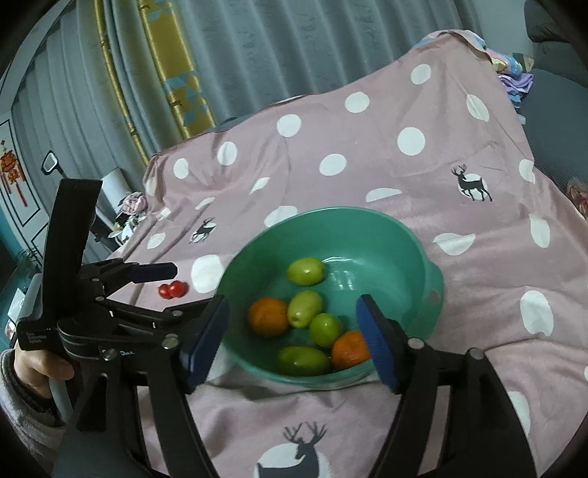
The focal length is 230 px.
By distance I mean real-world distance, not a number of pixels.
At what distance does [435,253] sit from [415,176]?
23.1 centimetres

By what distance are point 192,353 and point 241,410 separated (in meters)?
0.135

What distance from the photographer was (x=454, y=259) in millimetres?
236

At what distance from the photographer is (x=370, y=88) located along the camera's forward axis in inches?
18.69

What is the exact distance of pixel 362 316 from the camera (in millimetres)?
105

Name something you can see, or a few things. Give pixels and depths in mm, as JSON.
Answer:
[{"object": "green bowl", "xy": [423, 254], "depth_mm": 169}]

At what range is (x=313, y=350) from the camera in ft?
0.615

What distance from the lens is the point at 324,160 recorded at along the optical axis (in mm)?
537

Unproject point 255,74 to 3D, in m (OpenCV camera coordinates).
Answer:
(-0.177, -0.740, 0.796)

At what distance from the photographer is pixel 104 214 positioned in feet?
3.725

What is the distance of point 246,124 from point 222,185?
0.659 ft

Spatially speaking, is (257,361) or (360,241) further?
(360,241)

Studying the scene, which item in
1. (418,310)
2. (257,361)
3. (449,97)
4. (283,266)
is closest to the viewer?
(418,310)

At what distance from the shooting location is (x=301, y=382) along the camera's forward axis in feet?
0.409

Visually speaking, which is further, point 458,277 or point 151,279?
point 458,277

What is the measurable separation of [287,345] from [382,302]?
0.114 m

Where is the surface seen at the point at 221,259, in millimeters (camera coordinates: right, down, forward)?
(-121, 31, 353)

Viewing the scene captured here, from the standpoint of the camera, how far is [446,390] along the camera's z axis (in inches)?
5.18
